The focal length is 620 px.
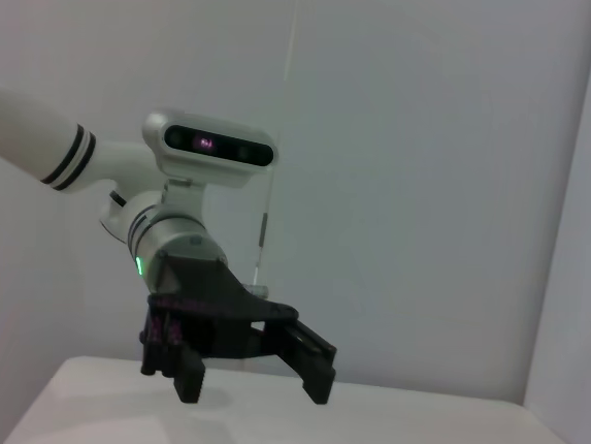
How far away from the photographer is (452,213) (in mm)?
729

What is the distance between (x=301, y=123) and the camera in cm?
68.4

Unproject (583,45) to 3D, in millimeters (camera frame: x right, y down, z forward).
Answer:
(327, -200, 723)

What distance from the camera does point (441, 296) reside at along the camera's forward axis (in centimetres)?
74.2

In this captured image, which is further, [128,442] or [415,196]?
[415,196]

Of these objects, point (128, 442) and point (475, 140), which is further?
point (475, 140)

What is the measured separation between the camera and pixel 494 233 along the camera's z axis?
741 millimetres

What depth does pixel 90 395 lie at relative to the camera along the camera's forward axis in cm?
57.3

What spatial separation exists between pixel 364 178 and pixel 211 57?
0.21 m

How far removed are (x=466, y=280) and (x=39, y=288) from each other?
18.94 inches

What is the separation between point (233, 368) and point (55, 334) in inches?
7.71

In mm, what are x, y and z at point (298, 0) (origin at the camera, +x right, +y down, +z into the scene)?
(3, -232, 663)

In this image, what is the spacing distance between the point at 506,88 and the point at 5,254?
0.57m

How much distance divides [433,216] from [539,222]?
5.17 inches

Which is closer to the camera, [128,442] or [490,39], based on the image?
[128,442]

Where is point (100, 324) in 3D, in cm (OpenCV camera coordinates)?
(-21.2, 11.2, 68.1)

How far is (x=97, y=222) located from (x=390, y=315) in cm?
34.7

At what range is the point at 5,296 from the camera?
660 mm

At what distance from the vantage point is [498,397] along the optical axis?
774 millimetres

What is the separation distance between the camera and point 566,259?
0.72 meters

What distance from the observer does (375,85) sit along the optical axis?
691 mm
